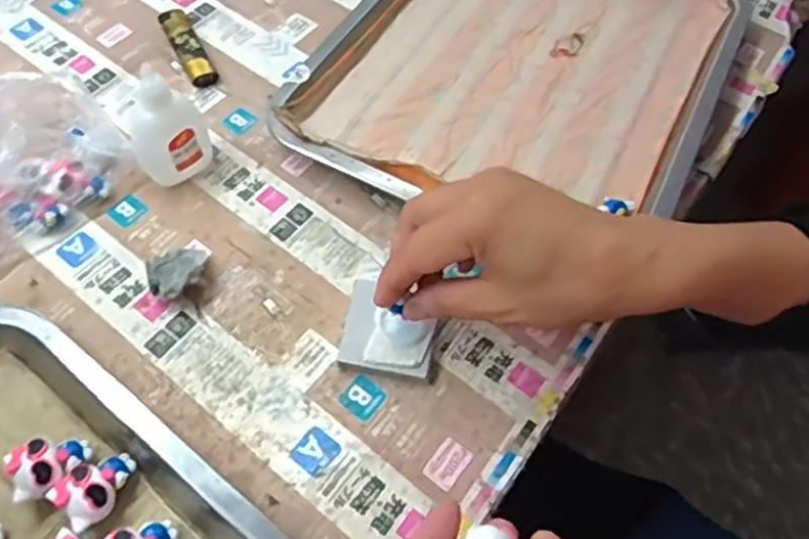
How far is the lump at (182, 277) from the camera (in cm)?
41.2
